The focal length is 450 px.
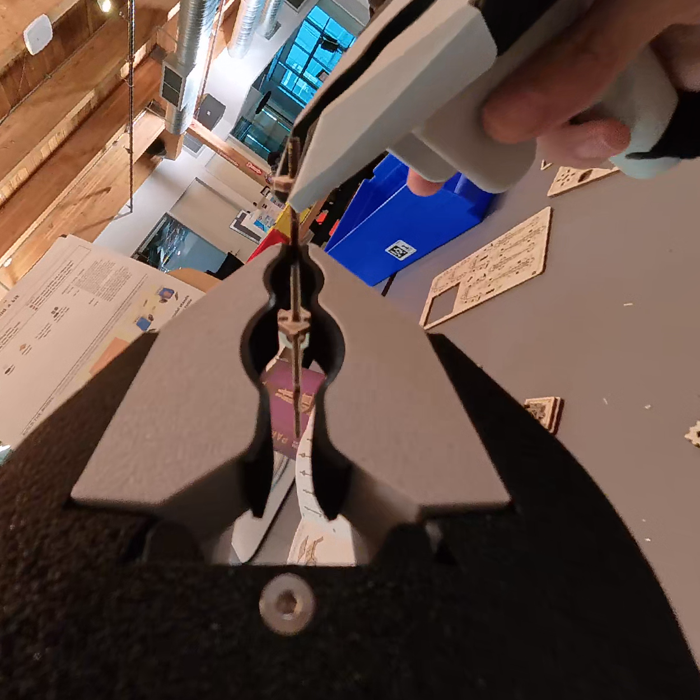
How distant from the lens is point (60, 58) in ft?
12.299

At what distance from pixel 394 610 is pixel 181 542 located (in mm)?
27

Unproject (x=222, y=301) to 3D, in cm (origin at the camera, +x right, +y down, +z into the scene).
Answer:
(-3.1, -1.2, 10.2)

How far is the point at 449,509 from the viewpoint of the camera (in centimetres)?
7.0

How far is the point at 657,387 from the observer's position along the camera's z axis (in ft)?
0.881

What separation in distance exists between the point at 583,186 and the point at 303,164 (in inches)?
15.24

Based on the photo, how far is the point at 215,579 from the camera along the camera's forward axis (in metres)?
0.054

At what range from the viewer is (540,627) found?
2.20 inches

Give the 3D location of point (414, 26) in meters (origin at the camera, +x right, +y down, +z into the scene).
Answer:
(0.016, -0.087, 0.114)

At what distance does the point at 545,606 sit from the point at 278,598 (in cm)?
3.2

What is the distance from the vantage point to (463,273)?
519 mm

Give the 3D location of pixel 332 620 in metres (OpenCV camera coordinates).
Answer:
(-0.003, 0.029, 0.053)

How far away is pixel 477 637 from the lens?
0.177ft

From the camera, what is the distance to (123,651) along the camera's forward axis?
4.8 cm

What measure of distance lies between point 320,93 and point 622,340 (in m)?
0.249

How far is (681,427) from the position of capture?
0.815ft
